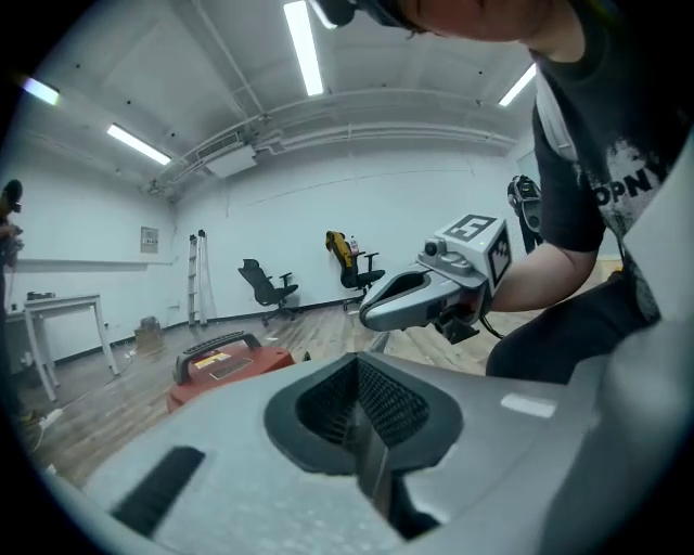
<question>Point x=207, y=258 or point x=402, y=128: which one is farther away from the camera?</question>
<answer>point x=207, y=258</answer>
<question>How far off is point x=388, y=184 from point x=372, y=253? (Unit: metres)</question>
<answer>1.30 metres</answer>
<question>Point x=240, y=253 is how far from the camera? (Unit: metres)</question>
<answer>2.93 metres</answer>
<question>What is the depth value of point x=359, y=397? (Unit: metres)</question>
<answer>0.10 metres</answer>
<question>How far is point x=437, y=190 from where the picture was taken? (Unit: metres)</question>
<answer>2.68 metres</answer>
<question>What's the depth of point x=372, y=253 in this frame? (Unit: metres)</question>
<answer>2.82 metres</answer>
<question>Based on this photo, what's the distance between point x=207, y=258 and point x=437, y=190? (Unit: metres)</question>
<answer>5.01 metres</answer>
